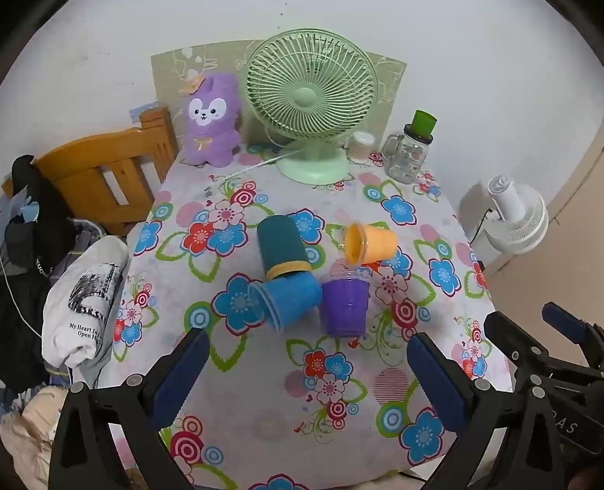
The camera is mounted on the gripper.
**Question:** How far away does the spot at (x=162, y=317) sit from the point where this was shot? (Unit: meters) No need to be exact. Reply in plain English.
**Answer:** Seen from the camera, the spot at (x=162, y=317) lies at a depth of 0.31 m.

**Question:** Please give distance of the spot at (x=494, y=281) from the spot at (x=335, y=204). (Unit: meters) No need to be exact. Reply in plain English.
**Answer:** Measured in 3D, the distance from the spot at (x=494, y=281) to the spot at (x=335, y=204) is 1.33 m.

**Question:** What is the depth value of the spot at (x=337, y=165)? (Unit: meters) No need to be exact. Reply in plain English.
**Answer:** The distance between the lens and the spot at (x=337, y=165) is 0.52 m.

